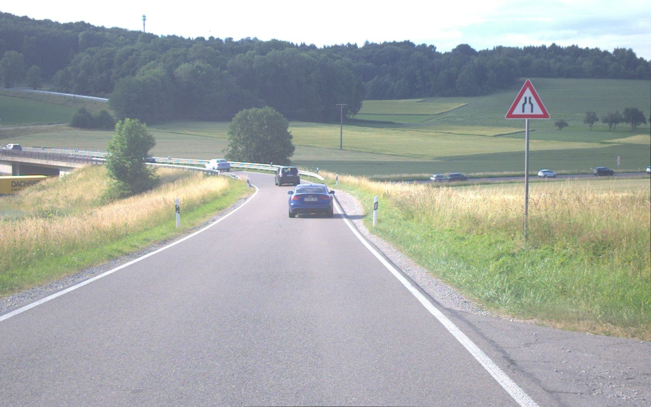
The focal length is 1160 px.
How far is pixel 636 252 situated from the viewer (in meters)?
16.0

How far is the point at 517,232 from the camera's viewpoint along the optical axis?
967 inches

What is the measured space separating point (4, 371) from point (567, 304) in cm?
718

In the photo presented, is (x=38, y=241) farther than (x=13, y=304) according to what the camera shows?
Yes

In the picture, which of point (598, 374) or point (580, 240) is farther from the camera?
point (580, 240)

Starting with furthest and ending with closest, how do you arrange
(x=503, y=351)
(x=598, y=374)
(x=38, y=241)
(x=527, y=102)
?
(x=38, y=241), (x=527, y=102), (x=503, y=351), (x=598, y=374)

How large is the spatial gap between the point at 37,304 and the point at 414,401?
7.82 metres

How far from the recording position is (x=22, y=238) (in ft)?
79.9

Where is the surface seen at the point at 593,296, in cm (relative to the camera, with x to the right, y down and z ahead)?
(320, 114, 1374)

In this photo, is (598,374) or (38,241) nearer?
(598,374)

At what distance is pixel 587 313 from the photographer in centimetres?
1324

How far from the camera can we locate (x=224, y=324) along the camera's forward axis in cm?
1261

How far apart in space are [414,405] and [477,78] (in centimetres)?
1423

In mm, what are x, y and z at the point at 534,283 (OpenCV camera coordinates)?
(3137, 1241, 17258)

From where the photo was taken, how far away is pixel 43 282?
706 inches

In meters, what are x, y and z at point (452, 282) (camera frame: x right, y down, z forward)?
(2.04, 1.31, 18.38)

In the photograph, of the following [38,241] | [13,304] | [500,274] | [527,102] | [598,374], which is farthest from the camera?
[38,241]

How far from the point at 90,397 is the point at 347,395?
1.84m

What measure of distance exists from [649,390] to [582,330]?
3542 mm

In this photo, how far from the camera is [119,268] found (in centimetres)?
2118

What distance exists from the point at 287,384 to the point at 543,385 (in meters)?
1.96

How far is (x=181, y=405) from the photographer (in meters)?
8.01

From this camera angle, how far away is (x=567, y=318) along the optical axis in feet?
42.8
